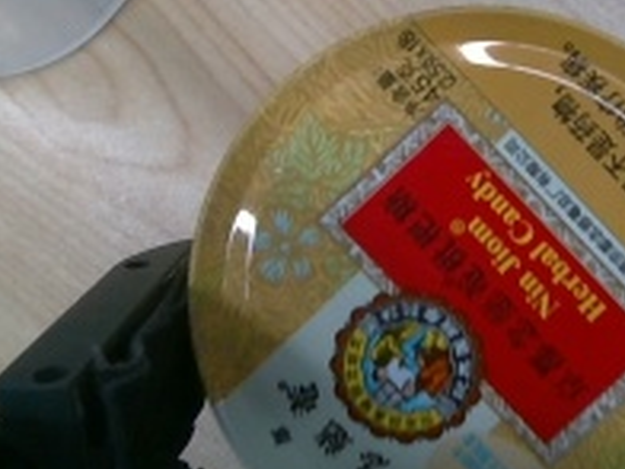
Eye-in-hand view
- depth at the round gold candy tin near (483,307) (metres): 0.08
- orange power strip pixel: orange power strip not found
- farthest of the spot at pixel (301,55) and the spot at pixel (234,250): spot at pixel (301,55)
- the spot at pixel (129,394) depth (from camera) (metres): 0.07
